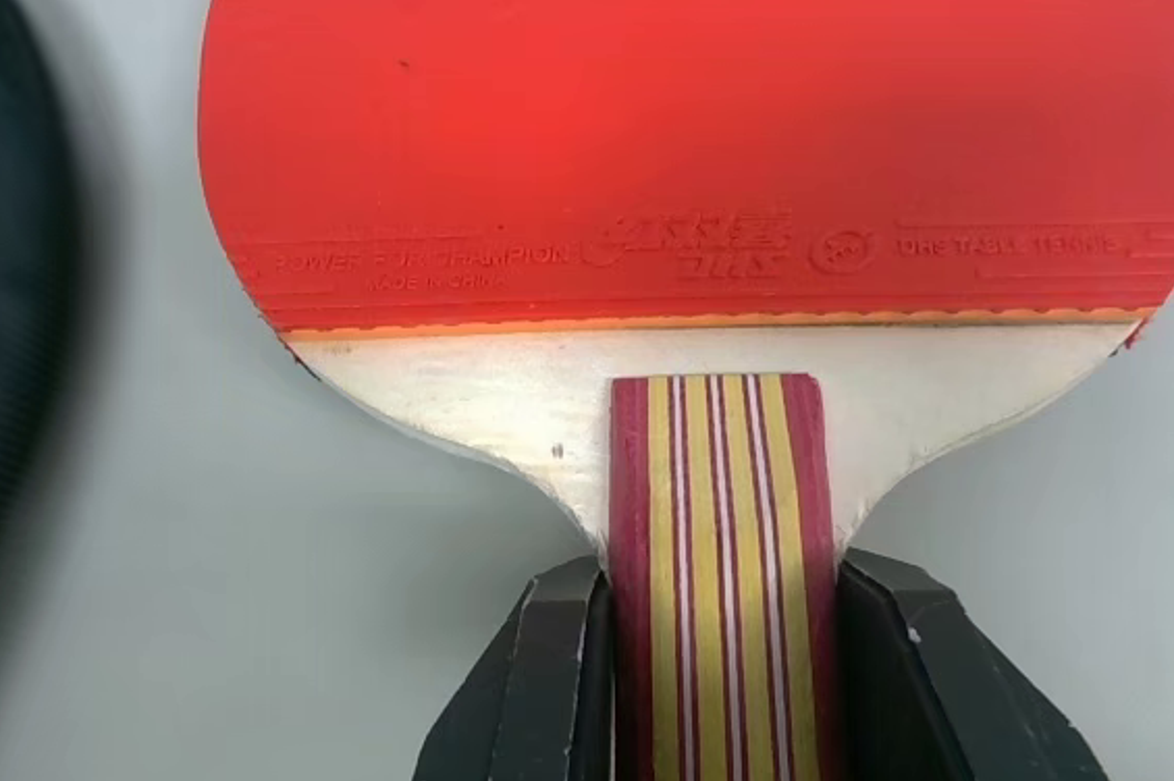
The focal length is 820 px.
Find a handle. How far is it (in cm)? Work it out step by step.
Pixel: (717, 615)
Edges: (619, 683), (833, 677)
Size in pixels = √((833 - 619)² + (683 - 677)²) = 214 px
True size ≈ 2.1 cm
Depth = focal length × true size / size in pixels = 820 × 2.1 / 214 = 8.0 cm
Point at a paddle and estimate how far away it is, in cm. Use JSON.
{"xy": [709, 148], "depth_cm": 10.5}
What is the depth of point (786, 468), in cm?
9.2
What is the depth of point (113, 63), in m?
0.14
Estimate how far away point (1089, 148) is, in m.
0.10
